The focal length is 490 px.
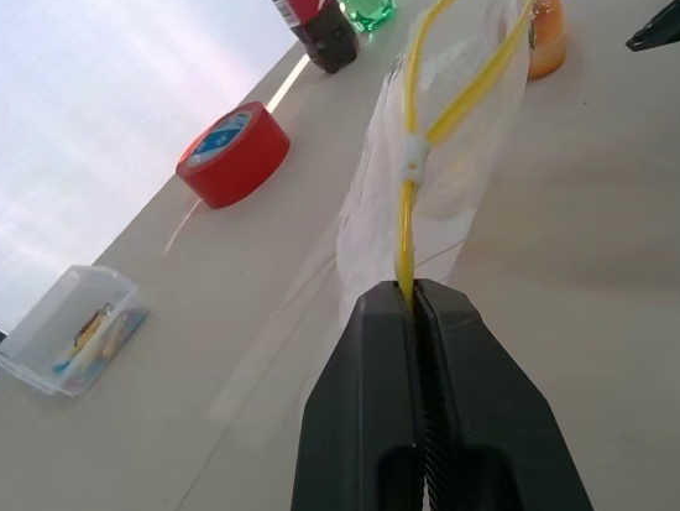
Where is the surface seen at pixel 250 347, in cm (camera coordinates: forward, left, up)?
(29.9, 5.4, -5.6)

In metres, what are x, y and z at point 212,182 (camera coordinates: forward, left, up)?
(0.460, 0.119, 0.068)

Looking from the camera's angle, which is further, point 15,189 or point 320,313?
point 15,189

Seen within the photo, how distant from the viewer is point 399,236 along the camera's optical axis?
97 millimetres

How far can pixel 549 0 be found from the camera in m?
0.30

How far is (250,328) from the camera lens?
0.31 m

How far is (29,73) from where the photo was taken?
0.70 meters

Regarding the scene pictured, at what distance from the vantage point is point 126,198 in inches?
31.44

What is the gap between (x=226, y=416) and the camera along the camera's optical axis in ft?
0.88

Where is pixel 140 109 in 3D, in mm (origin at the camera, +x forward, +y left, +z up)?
(797, 323, 236)

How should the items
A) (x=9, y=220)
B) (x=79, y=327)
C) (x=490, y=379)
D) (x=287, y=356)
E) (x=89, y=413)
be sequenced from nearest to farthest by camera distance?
(x=490, y=379) < (x=287, y=356) < (x=89, y=413) < (x=79, y=327) < (x=9, y=220)

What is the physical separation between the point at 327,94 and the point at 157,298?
10.68 inches

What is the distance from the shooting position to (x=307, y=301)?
29.8 centimetres

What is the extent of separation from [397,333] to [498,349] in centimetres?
1.5

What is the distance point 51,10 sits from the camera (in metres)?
0.70

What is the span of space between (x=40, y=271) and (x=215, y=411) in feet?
1.94

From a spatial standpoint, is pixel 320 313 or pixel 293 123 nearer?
pixel 320 313

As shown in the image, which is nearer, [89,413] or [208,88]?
[89,413]

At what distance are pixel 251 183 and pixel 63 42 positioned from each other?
47.7cm

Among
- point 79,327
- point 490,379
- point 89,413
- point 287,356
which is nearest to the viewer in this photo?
point 490,379

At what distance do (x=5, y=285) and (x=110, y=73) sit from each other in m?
0.35

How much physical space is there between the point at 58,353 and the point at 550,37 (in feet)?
1.51

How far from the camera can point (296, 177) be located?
0.43 meters
